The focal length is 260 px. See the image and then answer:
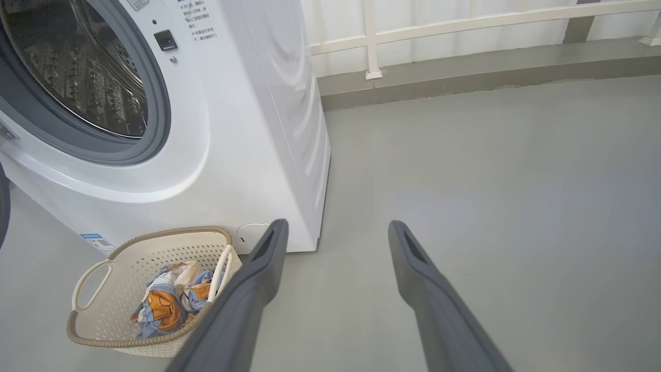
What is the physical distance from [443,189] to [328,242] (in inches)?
11.93

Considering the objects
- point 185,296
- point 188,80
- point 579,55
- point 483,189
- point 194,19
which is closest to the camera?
point 194,19

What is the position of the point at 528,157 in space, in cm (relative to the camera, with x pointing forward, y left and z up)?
(63.9, -49.9, 7.4)

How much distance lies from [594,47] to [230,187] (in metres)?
1.32

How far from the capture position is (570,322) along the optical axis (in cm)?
36.8

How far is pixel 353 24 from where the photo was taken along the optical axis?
0.97 m

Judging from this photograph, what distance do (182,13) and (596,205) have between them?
759 mm

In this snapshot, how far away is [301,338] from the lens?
43.4 centimetres

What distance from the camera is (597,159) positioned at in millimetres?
584

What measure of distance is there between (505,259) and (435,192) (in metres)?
0.20

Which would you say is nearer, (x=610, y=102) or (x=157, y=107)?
(x=157, y=107)

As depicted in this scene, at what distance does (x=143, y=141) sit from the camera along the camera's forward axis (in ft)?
1.30

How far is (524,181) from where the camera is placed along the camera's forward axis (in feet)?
1.91

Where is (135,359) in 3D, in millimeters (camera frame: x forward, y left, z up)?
(457, 356, -316)

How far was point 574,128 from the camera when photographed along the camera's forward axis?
68.1cm

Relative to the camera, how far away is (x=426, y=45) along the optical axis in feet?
3.57

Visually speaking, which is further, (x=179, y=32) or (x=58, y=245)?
(x=58, y=245)

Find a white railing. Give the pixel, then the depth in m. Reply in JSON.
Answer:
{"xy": [373, 35], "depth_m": 0.959}
